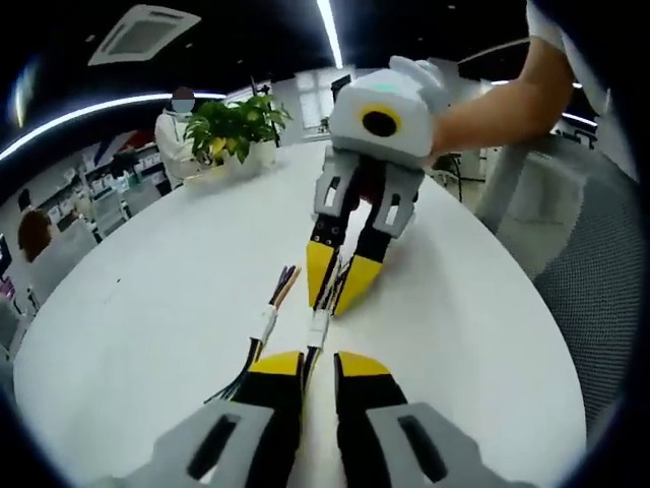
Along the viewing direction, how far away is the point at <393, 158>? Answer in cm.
It's about 15.3cm away.
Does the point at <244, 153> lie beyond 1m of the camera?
no
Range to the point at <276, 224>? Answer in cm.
I'd say 32.5cm.
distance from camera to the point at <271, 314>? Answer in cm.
It's about 16.2cm away.
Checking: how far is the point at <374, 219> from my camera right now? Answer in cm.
About 15.6cm.
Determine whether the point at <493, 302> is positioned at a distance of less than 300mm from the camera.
yes
